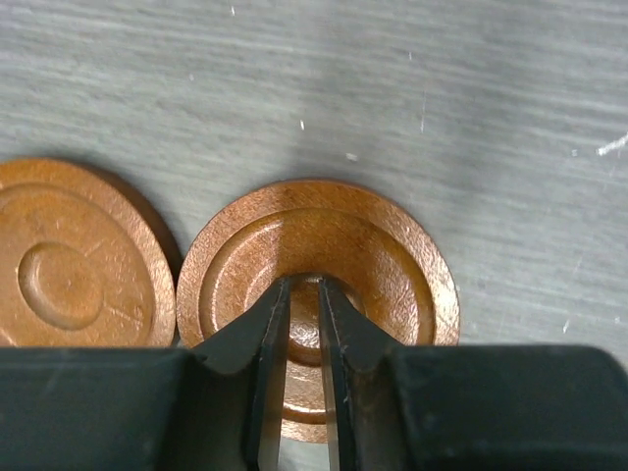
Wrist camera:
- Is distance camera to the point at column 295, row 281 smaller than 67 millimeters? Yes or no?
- No
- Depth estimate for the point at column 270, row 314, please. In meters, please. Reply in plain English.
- The z-distance from the camera to the point at column 270, row 314 is 0.102 meters.
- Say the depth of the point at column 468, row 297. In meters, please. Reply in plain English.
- Measured from the camera, the point at column 468, row 297 is 0.147 meters away.
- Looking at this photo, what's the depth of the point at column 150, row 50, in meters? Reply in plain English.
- The point at column 150, row 50 is at a depth of 0.142 meters.
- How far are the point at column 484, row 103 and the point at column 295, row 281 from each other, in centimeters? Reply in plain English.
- The distance from the point at column 484, row 103 to the point at column 295, row 281 is 9.1 centimeters.
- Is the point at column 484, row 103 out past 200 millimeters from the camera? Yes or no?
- No
